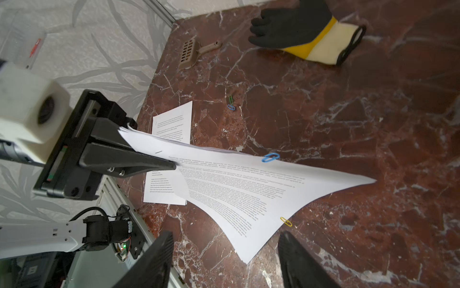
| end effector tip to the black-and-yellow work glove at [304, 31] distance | 386 mm |
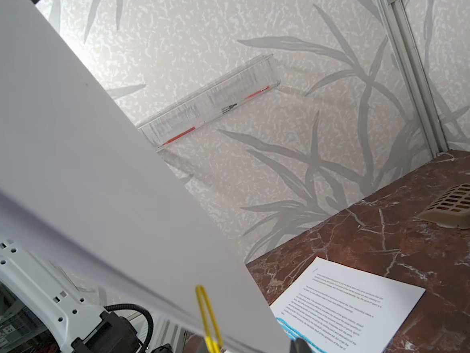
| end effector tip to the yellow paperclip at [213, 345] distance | 16 mm |
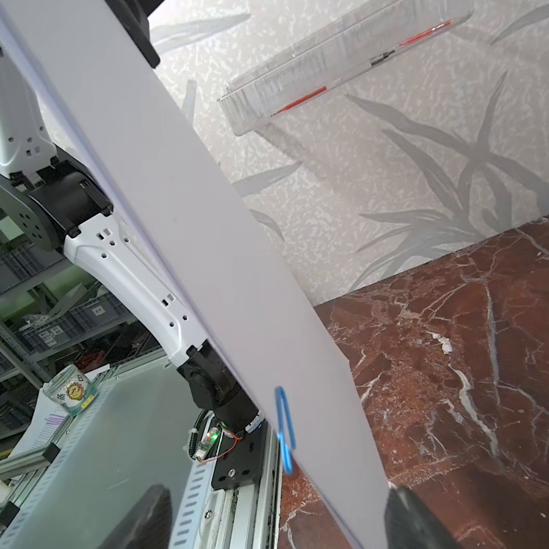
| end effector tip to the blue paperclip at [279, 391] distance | 52 mm |
